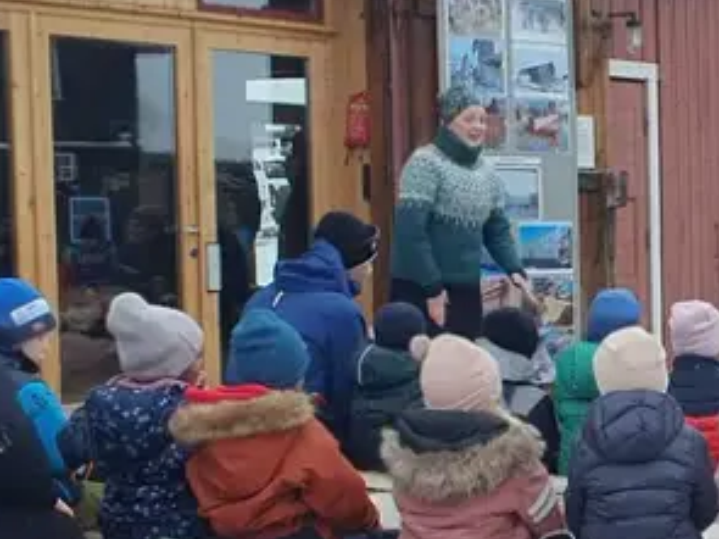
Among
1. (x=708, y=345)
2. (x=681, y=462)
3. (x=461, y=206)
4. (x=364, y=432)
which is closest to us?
(x=681, y=462)

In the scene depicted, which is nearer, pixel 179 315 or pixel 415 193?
pixel 179 315

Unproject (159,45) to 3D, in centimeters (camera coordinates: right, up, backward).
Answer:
(-83, 95, -737)

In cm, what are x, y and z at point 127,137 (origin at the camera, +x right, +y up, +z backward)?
(-95, 55, -729)

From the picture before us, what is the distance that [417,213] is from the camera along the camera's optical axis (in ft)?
21.9

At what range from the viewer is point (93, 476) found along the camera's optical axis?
5097 mm

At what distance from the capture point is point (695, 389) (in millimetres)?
4678

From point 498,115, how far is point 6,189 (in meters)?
2.57

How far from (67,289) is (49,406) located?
2274 millimetres

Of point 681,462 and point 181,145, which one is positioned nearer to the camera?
point 681,462

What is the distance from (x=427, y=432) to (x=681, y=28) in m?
6.19

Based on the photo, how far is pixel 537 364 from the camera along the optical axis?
658cm

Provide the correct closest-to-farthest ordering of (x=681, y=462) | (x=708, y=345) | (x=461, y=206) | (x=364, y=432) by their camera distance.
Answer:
1. (x=681, y=462)
2. (x=708, y=345)
3. (x=364, y=432)
4. (x=461, y=206)

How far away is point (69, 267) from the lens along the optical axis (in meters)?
7.15

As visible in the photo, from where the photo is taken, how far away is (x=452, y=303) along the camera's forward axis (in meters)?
6.87

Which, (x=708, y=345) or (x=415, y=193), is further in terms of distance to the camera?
(x=415, y=193)

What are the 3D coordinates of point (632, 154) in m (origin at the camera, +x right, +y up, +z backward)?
(1.55, 0.66, -9.35)

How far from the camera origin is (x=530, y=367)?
6.38 metres

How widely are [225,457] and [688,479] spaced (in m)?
1.14

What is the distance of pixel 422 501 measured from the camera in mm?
3952

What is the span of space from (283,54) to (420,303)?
1.65 meters

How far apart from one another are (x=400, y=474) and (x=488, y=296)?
12.6 ft

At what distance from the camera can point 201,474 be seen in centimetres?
422
